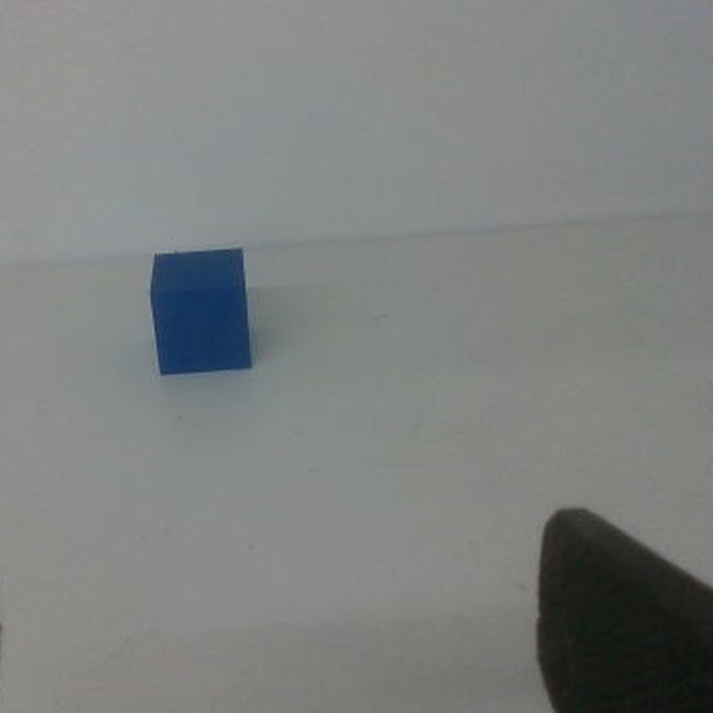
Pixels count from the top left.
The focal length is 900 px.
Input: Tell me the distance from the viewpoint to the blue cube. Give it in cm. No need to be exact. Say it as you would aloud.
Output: Forty-eight centimetres
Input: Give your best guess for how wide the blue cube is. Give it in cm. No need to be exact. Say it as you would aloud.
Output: Five centimetres
